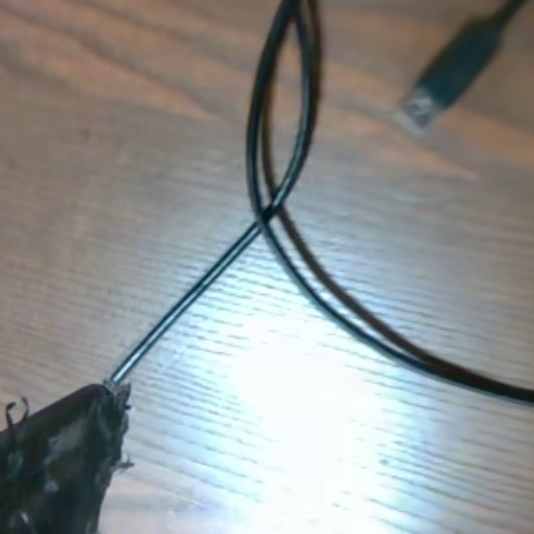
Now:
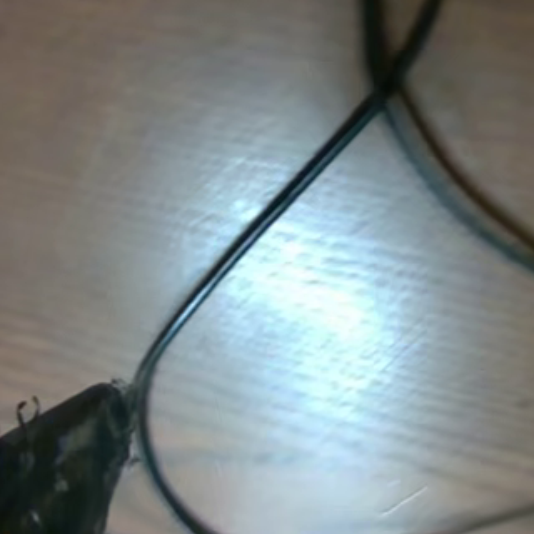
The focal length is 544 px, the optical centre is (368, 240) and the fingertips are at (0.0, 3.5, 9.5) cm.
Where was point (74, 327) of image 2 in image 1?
[37, 385]
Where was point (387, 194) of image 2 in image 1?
[274, 288]
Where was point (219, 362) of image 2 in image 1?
[146, 418]
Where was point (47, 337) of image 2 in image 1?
[15, 393]
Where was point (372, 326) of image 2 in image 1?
[265, 390]
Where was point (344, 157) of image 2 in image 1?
[243, 259]
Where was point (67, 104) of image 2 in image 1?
[50, 213]
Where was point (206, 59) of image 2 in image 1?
[147, 187]
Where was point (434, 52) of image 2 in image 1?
[303, 189]
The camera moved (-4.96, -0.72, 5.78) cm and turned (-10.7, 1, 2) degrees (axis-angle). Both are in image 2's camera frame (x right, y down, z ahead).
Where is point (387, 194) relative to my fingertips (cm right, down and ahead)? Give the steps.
Match in image 1: (274, 288)
Lens distortion: small
Corrected for the turn = (274, 288) rotated by (10.7, -1, -2) degrees = (264, 190)
Disparity in x = 264 - 387 = -123 px
Pixels from centre = 264 - 368 = -104 px
Depth = (focal length · move right - pixels from centre · move ahead) / disparity = (544 · (-4.96) - (-104) · 5.78) / (-123) = (-2698.24 - (-601.12)) / (-123) = -2097.12 / (-123) = 17.0 cm
Right of the camera = (x - centre x) · depth / focal length = (387 - 368) · 17.0 / 544 = 0.6 cm
Down from the camera = (y - centre y) · depth / focal length = (194 - 240) · 17.0 / 544 = -1.4 cm
From the fingertips = (right, down, depth) - fingertips = (0.6, -1.4, 17.0) - (0.0, 3.5, 9.5) = (0.6, -4.9, 7.5) cm
Would the fingertips close on that exact spot? no
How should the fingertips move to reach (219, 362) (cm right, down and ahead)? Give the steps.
Match in image 1: (146, 418)
Lens distortion: small
Corrected for the turn = (146, 418) rotated by (10.7, -1, -2) degrees = (149, 319)
Disparity in x = 149 - 219 = -70 px
Pixels from centre = 149 - 368 = -219 px
Depth = (focal length · move right - pixels from centre · move ahead) / disparity = (544 · (-4.96) - (-219) · 5.78) / (-70) = (-2698.24 - (-1265.82)) / (-70) = -1432.42 / (-70) = 20.5 cm
Right of the camera = (x - centre x) · depth / focal length = (219 - 368) · 20.5 / 544 = -5.6 cm
Down from the camera = (y - centre y) · depth / focal length = (362 - 240) · 20.5 / 544 = 4.6 cm
From the fingertips = (right, down, depth) - fingertips = (-5.6, 4.6, 20.5) - (0.0, 3.5, 9.5) = (-5.6, 1.1, 11.0) cm
Would the fingertips close on that exact spot? no
